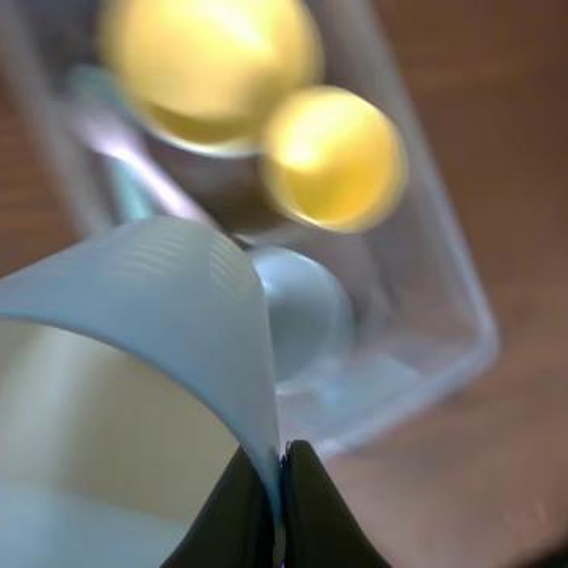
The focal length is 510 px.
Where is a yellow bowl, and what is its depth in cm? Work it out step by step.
Position in the image: (335, 160)
Endpoints: (312, 224), (355, 96)
Size in the image = √((355 - 312)² + (224 - 96)²) = 135 px
Actual size ≈ 7.7 cm
Depth = focal length × actual size / size in the image = 510 × 7.7 / 135 = 29.1 cm
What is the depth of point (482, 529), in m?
0.415
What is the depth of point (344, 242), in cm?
38.6
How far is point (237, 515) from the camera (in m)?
0.066
